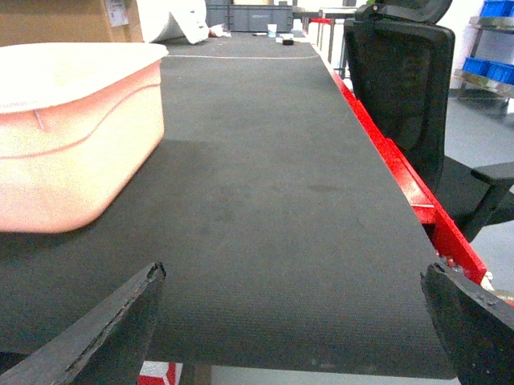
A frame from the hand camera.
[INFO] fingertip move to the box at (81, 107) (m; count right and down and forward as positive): [-0.167, -0.001, +0.199]
